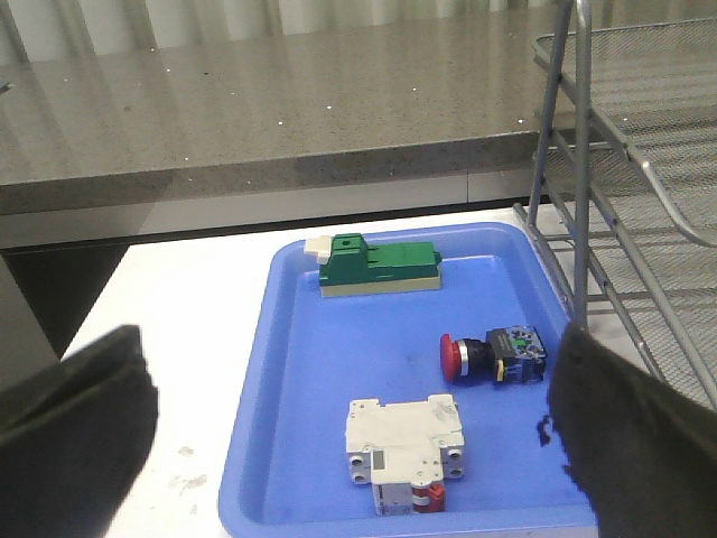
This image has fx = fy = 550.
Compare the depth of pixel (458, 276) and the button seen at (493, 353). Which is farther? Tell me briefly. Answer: Pixel (458, 276).
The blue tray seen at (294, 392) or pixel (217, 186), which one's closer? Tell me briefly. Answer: Should be the blue tray seen at (294, 392).
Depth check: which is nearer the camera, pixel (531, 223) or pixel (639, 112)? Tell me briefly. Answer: Pixel (639, 112) is closer to the camera.
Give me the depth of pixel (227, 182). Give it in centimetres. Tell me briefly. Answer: Maybe 63.4 centimeters.
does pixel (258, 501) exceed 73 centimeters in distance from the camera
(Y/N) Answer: N
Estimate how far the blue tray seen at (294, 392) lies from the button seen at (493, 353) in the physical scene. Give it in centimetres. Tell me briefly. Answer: Just about 16.1 centimeters.
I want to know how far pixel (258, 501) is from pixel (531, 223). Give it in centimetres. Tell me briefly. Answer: Straight line: 37.9 centimeters.
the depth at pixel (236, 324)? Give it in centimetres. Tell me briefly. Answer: Estimated at 52.7 centimeters.
